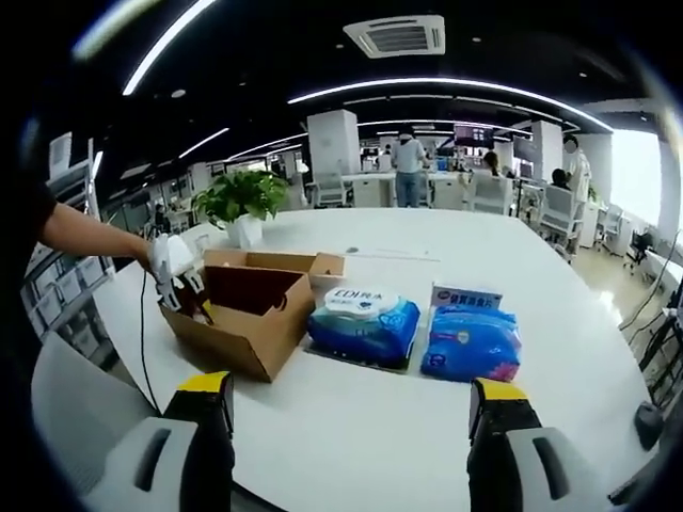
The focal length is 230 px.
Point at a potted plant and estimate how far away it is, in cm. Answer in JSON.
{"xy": [240, 197], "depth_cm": 69.6}
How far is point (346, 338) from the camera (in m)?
0.299
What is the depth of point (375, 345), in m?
0.282
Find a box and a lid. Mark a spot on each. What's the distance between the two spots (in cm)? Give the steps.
Box: at (261, 301), depth ≈ 40.9 cm
Lid: at (356, 303), depth ≈ 30.4 cm
Difference in the image plane ≈ 18.1 cm
Depth difference = 40.9 − 30.4 = 10.5 cm
Total distance = √(difference in the image plane² + depth difference²) = √(18.1² + 10.5²) = 20.9 cm
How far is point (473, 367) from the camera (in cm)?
23.2
